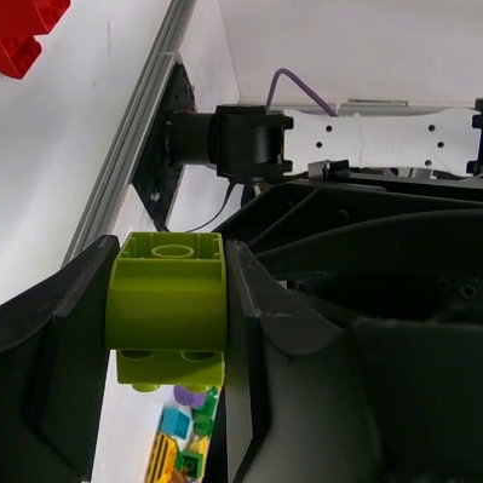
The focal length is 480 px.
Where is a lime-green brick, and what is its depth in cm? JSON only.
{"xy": [165, 312], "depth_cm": 12.1}
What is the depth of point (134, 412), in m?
0.558
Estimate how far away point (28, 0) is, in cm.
26.3
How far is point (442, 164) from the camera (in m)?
0.478
